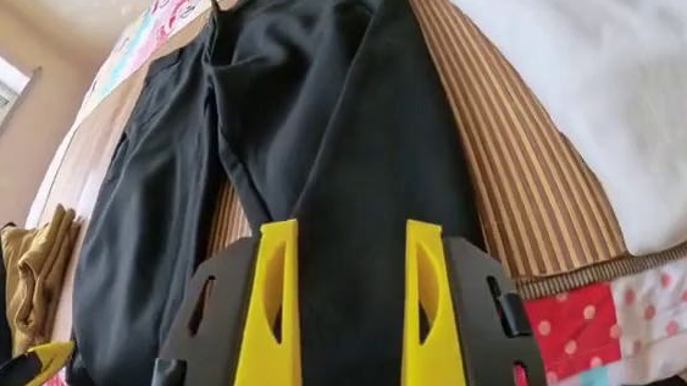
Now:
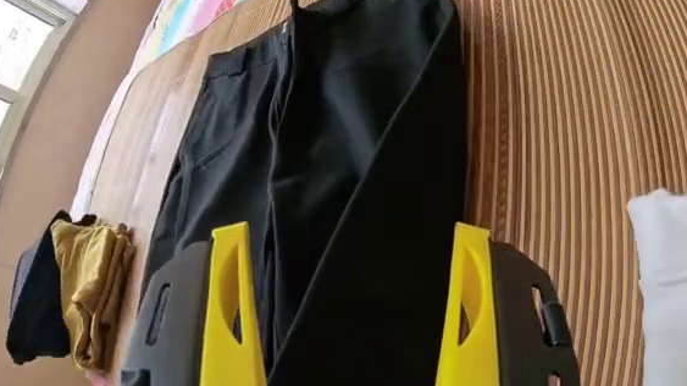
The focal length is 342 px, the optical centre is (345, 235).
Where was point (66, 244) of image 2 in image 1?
[14, 244]
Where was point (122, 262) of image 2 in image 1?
[69, 230]
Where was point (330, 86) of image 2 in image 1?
[240, 32]
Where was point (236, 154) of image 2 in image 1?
[172, 97]
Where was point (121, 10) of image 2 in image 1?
[61, 87]
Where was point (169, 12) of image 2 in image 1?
[105, 76]
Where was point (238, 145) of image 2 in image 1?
[174, 93]
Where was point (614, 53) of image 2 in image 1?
out of view
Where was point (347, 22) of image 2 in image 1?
[250, 5]
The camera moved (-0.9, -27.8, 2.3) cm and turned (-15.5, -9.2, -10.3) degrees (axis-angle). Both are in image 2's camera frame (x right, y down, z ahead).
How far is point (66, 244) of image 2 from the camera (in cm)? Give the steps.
In image 1: (14, 244)
Lens distortion: too large to triangulate
Depth by eye ≈ 59.4 cm
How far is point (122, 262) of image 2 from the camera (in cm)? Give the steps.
In image 1: (69, 230)
Lens distortion: too large to triangulate
Depth by eye ≈ 53.8 cm
